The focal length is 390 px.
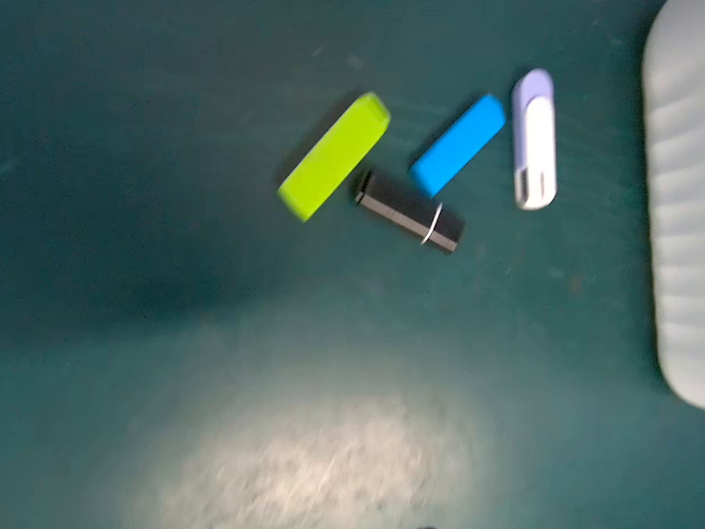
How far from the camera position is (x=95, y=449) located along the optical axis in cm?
15.3

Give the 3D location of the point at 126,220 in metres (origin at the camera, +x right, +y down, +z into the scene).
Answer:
(-0.094, -0.017, 0.155)

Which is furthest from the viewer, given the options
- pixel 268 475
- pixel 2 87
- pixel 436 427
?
pixel 436 427

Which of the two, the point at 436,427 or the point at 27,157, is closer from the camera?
the point at 27,157

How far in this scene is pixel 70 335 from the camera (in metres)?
0.15

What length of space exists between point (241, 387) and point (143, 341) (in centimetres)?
4.7

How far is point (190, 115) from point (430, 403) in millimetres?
172

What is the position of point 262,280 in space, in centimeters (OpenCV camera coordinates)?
(-4.2, 0.8, 17.3)

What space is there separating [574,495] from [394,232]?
18.8 cm

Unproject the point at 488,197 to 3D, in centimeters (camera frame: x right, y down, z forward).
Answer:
(6.8, -3.1, 20.6)

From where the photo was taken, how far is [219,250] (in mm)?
167

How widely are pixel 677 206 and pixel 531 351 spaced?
9.7 centimetres

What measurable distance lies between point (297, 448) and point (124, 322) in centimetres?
9.6

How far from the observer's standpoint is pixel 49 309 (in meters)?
0.15

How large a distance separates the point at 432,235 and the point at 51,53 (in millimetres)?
170

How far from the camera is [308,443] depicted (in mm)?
182

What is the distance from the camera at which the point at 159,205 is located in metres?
0.16

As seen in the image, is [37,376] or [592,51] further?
[592,51]

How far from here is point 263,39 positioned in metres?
0.17

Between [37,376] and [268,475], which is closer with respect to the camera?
[37,376]

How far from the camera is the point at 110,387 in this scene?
15.4 cm

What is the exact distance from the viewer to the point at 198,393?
16.5 cm

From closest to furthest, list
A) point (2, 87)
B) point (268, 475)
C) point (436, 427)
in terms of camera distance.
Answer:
1. point (2, 87)
2. point (268, 475)
3. point (436, 427)
